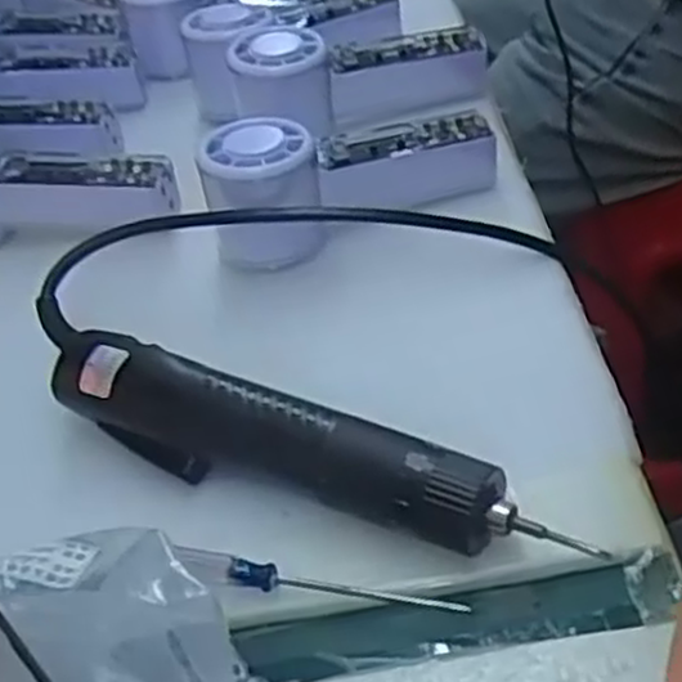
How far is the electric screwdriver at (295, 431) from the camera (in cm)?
38.1
